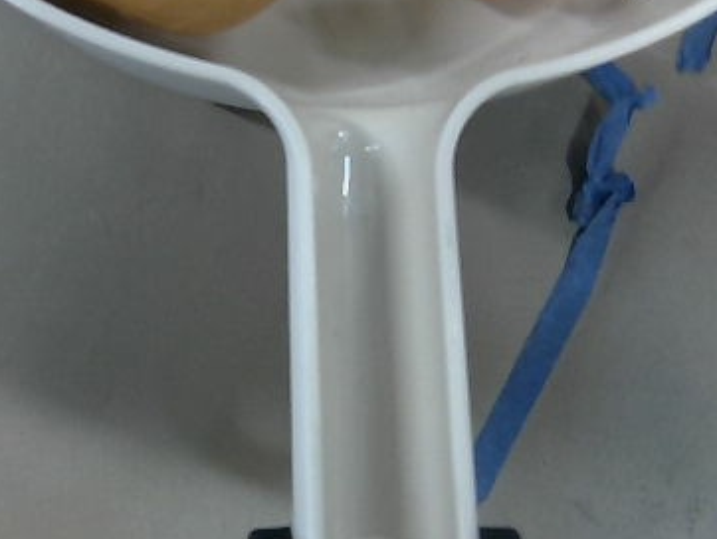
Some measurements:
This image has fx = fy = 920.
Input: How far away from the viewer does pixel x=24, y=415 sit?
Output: approximately 25.0 cm
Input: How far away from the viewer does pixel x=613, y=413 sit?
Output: approximately 26.0 cm
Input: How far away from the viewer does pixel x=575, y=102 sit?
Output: approximately 25.5 cm
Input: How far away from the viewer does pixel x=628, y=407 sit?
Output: approximately 26.1 cm
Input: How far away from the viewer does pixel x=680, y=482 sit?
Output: approximately 26.2 cm
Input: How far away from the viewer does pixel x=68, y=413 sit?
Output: approximately 25.1 cm
